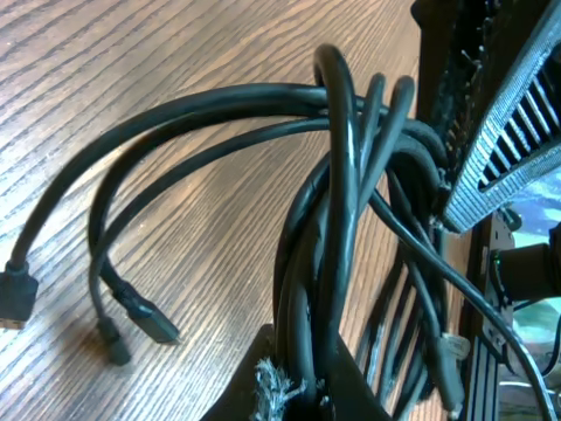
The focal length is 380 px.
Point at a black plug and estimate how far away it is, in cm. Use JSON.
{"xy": [14, 287], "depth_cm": 15.7}
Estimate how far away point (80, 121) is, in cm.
20.1
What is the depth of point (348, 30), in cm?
43.3
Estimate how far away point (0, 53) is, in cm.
18.4
